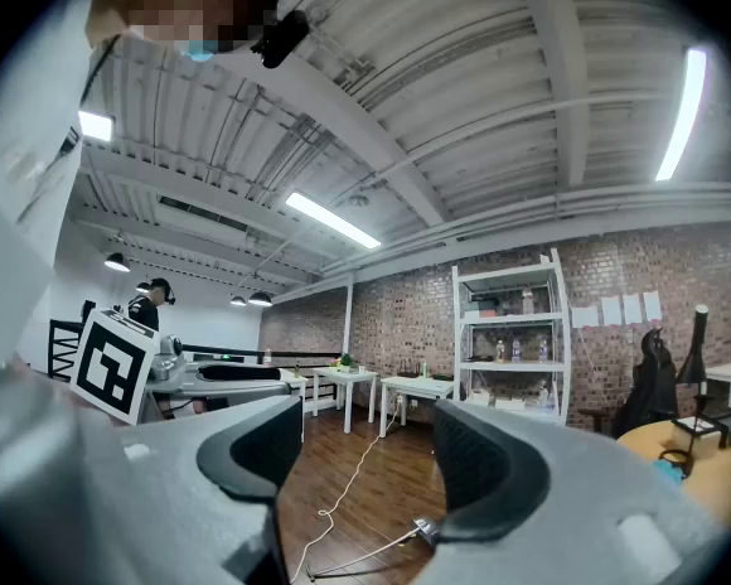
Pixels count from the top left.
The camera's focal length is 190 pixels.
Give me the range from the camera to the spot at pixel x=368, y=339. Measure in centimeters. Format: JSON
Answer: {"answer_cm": 327.2}
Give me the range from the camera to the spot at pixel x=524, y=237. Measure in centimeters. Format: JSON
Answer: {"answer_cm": 190.6}
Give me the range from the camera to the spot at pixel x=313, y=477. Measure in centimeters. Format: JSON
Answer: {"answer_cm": 116.0}
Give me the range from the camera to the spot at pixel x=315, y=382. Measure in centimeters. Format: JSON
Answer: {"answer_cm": 268.6}
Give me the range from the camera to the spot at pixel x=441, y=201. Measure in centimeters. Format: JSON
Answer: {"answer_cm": 227.2}
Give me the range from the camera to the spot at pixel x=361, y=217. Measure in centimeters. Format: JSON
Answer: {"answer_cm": 275.8}
